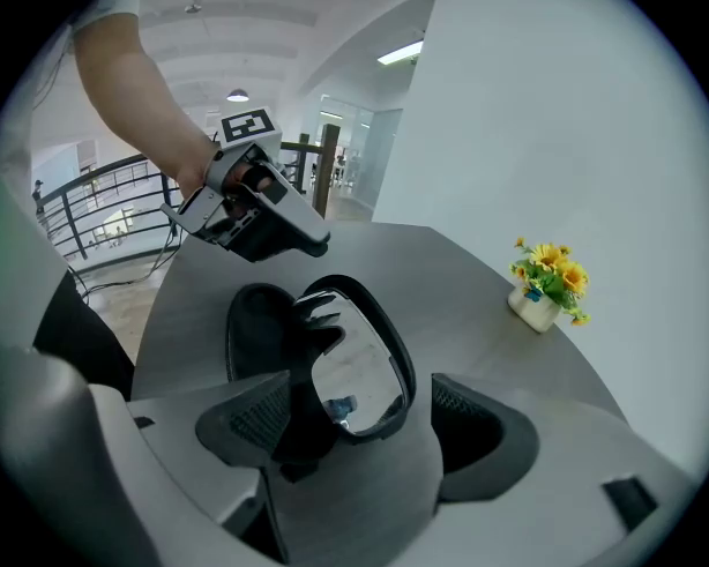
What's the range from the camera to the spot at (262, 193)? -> The camera is 15.0 cm from the spot at (262, 193).
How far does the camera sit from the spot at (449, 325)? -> Roughly 24.4 cm.
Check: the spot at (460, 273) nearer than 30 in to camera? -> yes
